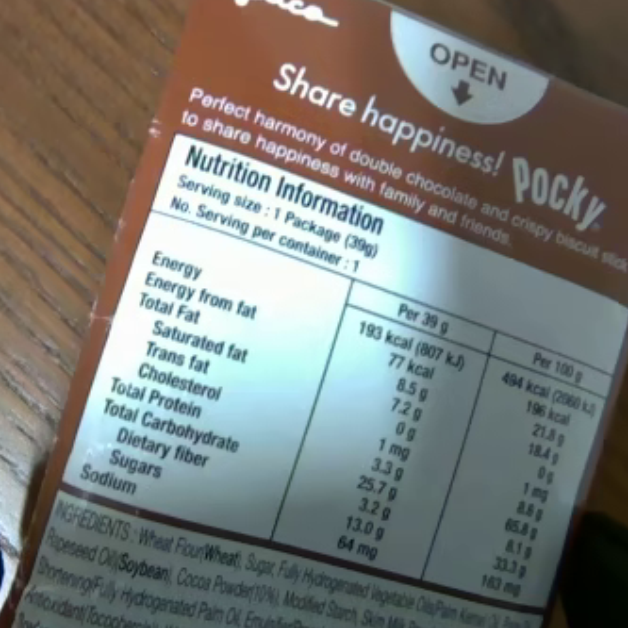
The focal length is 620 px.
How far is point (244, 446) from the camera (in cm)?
8.4
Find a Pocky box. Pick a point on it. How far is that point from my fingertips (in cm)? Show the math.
Where the fingertips would meet: at (270, 544), depth: about 9.5 cm
Pocky box: at (425, 310), depth: about 8.6 cm
Forward = object depth - fingertip depth = 8.6 - 9.5 = -0.9 cm
Right of the fingertips: about 2.2 cm
Down from the fingertips: about -3.6 cm
Straight-line distance = sqrt(forward^2 + right^2 + down^2) = sqrt((-0.9)^2 + 2.2^2 + (-3.6)^2) = 4.3 cm
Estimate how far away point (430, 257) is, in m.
0.087
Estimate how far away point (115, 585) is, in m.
0.082
